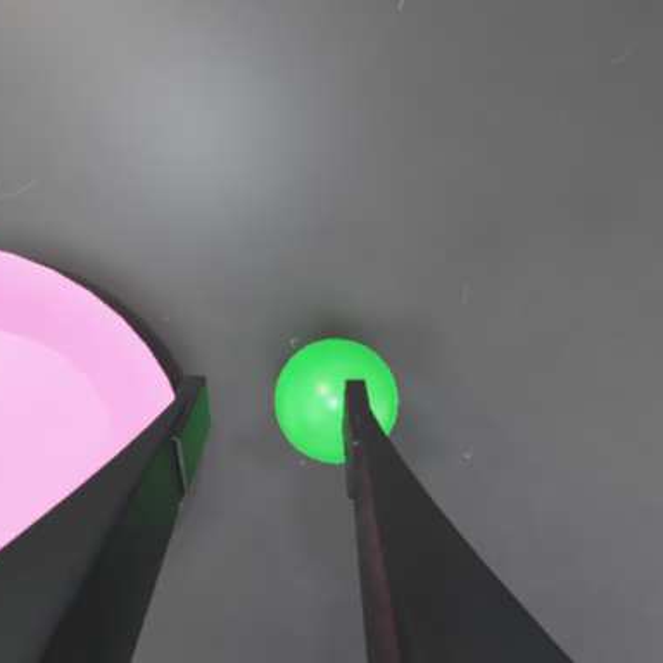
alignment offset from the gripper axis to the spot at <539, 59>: right by 13.2 cm, up by 10.3 cm
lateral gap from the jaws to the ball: right by 1.5 cm
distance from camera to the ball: 19.9 cm
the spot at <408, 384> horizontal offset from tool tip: right by 7.1 cm
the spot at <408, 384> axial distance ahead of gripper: 12.6 cm
